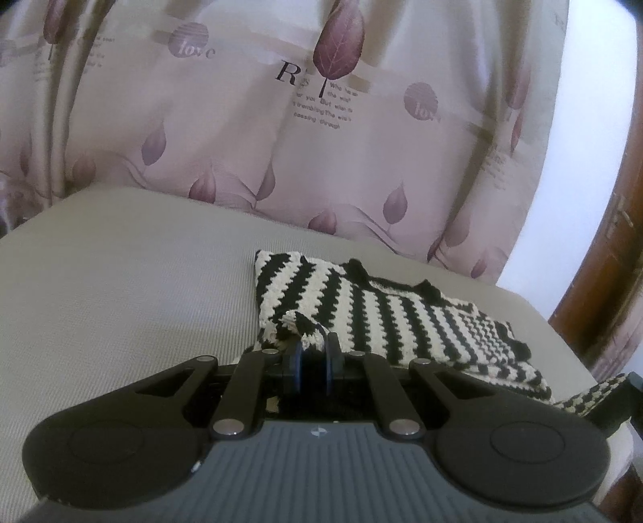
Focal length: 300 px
(1) How far does the grey mattress at (120, 290) sit from the leaf-printed curtain at (240, 141), in inches? Round it.
Solution: 15
(2) Which is farther from the spot the photo was taken from, the leaf-printed curtain at (240, 141) or the spot at pixel (408, 375)?
Solution: leaf-printed curtain at (240, 141)
(3) What depth does the camera see the grey mattress at (120, 290) at, in inches? Round it.
Solution: 11
(4) How far does the spot at pixel (179, 108) lie from the point of view of this shot, in inches? Round it.
Solution: 18
(5) Distance of the spot at pixel (146, 314) from the lens, in inches? Round it.
Solution: 10
(6) The spot at pixel (256, 418) vs the spot at pixel (542, 365), which is nearer the lens?
Solution: spot at pixel (256, 418)
